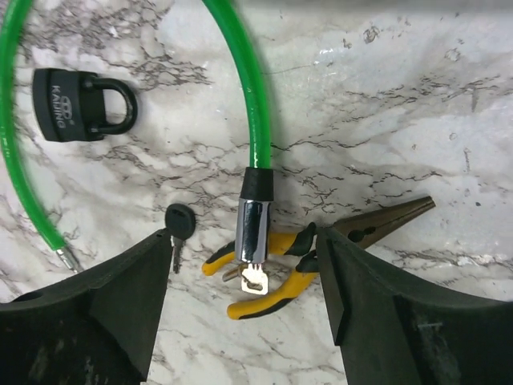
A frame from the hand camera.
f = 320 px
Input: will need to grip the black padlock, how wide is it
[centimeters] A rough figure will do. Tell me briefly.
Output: Measured across, the black padlock comes to 5 cm.
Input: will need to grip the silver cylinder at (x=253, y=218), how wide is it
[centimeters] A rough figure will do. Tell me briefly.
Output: Measured across, the silver cylinder at (x=253, y=218) comes to 2 cm.
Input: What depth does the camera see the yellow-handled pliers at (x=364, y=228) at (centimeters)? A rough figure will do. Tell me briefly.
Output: In this image, the depth of the yellow-handled pliers at (x=364, y=228) is roughly 18 cm.
